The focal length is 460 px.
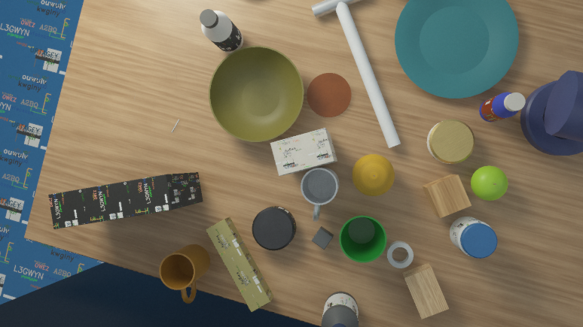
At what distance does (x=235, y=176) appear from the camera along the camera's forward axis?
94.8 cm

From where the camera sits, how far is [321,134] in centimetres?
76.3

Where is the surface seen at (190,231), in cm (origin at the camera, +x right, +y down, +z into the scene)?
(-20.7, 14.2, 96.1)

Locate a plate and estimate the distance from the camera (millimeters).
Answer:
(456, 37), 886 millimeters

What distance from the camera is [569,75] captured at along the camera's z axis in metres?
0.72

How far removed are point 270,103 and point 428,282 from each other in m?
0.46

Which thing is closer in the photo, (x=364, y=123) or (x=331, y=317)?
(x=331, y=317)

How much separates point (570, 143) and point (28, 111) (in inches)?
73.98

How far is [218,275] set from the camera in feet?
3.13

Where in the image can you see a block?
[425, 290]

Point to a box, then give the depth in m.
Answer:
(124, 199), 0.803 m

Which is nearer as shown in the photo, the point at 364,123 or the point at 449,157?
the point at 449,157

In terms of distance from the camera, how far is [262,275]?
94.0 centimetres

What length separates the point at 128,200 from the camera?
2.631 ft

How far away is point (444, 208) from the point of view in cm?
83.5

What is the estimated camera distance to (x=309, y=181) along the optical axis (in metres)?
0.92

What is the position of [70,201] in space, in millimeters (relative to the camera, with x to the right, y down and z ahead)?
(-384, 65, 816)

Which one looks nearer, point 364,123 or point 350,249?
point 350,249

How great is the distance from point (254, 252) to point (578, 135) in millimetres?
619

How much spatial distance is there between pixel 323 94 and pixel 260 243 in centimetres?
32.2
